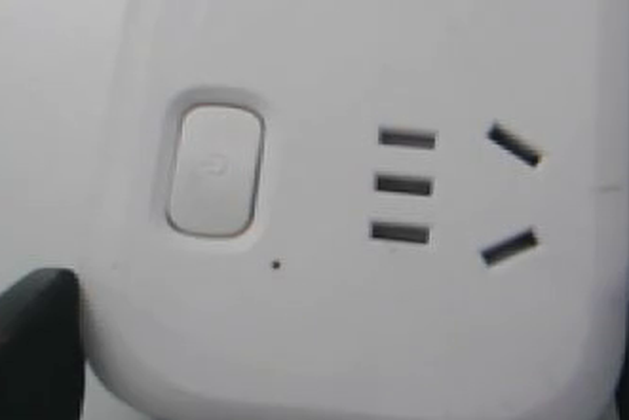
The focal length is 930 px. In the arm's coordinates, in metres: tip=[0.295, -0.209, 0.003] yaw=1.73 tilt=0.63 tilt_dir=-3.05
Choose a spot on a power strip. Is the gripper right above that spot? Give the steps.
Power strip: pixel (358, 244)
Going straight down, the gripper lands at: (357, 370)
Offset right in the picture ≈ -0.002 m
Offset up in the picture ≈ 0.013 m
Picture right, in the arm's axes = (cos(yaw), sin(yaw)) = (cos(1.73), sin(1.73)) = (-0.159, 0.987)
Picture up, in the arm's axes = (-sin(yaw), cos(yaw)) = (-0.987, -0.159)
Move = offset right × picture right + offset up × picture up = -0.002 × (-0.159, 0.987) + 0.013 × (-0.987, -0.159) = (-0.013, -0.004) m
New position = tip + move = (0.295, -0.209) + (-0.013, -0.004) = (0.282, -0.213) m
Distance to move = √((-0.013)² + (-0.004)²) = 0.014 m
Lined up (within 0.02 m)? 0.014 < 0.02, so yes
